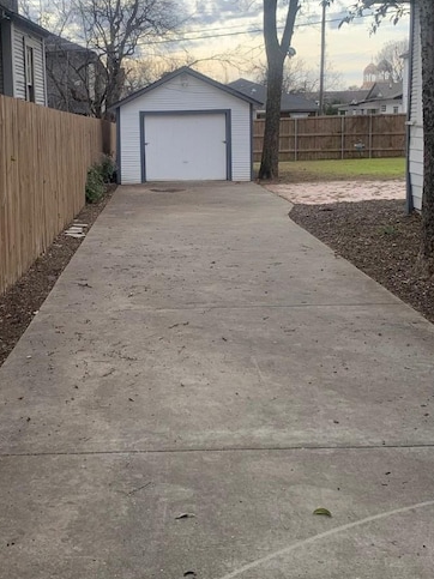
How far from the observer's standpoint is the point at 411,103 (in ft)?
40.9

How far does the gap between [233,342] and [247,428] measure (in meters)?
1.64

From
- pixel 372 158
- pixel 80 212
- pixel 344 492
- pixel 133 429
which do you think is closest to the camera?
pixel 344 492

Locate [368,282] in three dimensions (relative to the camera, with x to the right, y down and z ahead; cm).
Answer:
(155, -9, 778)

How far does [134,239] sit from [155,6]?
27.4 m

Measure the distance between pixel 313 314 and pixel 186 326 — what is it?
45.2 inches

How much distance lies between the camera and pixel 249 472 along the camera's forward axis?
358 centimetres

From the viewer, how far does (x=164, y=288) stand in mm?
7501

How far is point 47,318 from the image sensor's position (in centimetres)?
637

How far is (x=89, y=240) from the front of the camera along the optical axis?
35.4ft

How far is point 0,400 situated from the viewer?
14.6ft

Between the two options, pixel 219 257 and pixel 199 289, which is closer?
pixel 199 289

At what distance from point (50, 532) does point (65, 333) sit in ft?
9.78

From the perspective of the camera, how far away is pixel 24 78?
16.9 m

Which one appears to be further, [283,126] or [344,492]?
[283,126]

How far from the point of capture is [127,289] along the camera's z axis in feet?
24.5

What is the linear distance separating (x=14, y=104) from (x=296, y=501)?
18.5 ft

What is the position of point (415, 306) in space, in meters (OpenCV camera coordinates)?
(1.76, 0.14, 6.81)

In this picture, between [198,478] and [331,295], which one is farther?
[331,295]

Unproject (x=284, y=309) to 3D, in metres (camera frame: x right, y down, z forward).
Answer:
(0.59, 0.17, 6.66)

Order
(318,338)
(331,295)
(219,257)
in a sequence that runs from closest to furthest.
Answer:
(318,338) → (331,295) → (219,257)

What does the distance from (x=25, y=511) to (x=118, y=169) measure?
67.7ft

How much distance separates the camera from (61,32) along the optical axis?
37.5 metres
